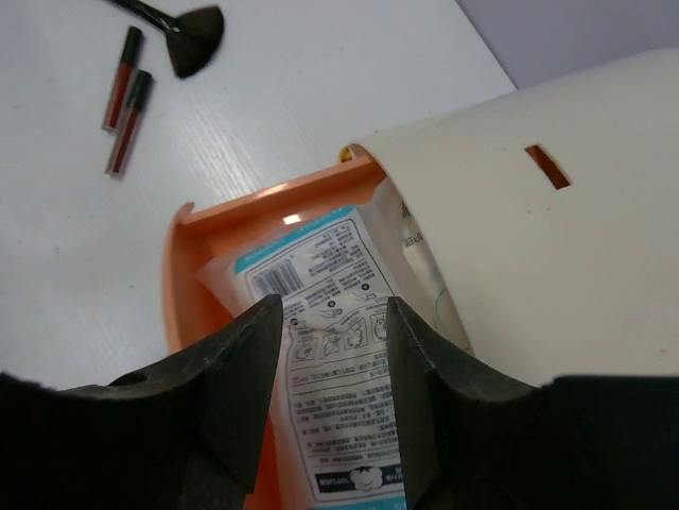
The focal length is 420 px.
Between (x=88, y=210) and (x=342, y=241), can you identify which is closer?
(x=342, y=241)

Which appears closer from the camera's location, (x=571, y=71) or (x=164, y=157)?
(x=571, y=71)

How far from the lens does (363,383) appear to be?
0.155 meters

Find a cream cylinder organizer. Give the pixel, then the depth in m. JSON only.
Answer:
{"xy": [530, 244], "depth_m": 0.143}

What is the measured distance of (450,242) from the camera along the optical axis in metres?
0.143

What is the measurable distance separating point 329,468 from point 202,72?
14.85 inches

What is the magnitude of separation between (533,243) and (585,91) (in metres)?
0.091

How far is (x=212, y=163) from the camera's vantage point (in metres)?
0.392

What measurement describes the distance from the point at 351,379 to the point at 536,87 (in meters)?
0.165

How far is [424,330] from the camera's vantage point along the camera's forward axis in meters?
0.108

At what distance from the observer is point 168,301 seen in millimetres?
151

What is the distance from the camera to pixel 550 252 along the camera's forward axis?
0.468 ft

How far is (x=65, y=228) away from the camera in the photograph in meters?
0.379

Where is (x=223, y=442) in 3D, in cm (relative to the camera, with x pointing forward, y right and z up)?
(8.3, -2.5, -3.8)

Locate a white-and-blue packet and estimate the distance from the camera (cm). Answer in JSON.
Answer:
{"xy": [330, 352], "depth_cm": 16.0}

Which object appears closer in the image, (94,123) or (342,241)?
(342,241)

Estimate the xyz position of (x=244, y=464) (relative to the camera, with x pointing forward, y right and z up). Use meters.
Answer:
(0.100, -0.025, -0.052)

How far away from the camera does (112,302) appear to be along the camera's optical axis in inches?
14.74

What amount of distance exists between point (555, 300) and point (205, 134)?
1.154ft
